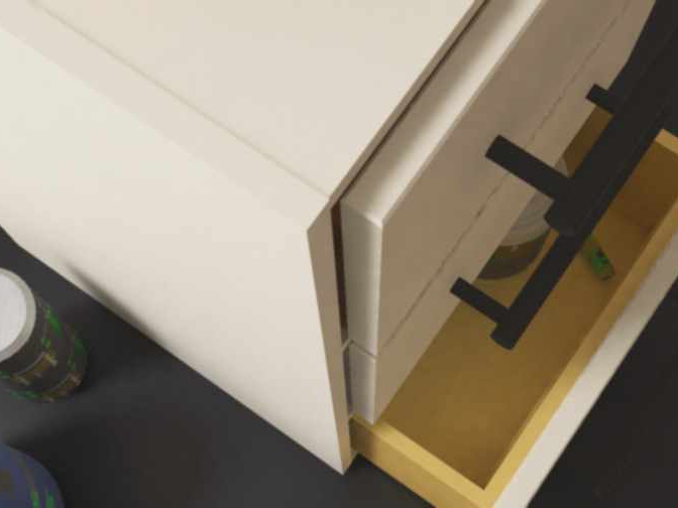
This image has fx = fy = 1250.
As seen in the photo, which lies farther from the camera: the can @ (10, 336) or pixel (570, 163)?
pixel (570, 163)
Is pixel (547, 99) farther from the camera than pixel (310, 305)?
yes
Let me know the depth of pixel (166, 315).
~612 millimeters
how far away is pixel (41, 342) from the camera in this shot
~676 millimeters
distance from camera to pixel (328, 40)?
~292 millimeters
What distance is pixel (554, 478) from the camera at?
~756 millimeters
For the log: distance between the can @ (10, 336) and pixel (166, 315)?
~95 millimeters
